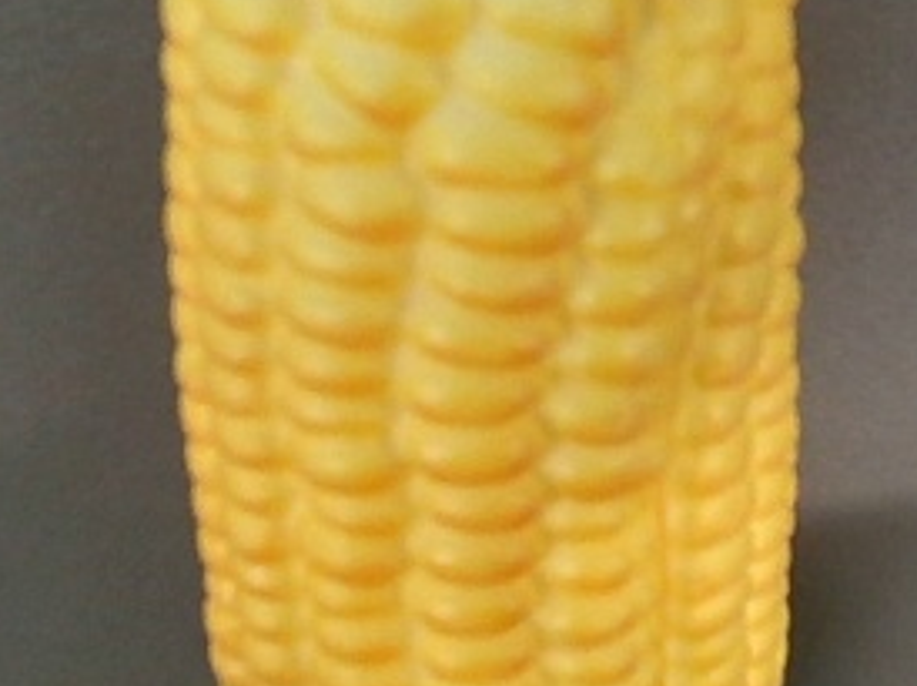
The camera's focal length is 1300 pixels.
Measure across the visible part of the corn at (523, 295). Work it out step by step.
Actual size ≈ 4.4 cm
Endpoints: (175, 301), (794, 291)
Apparent size = √((794 − 175)² + (301 − 291)²) = 619 px
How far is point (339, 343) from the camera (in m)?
0.084
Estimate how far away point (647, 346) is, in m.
0.086
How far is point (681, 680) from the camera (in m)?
0.101
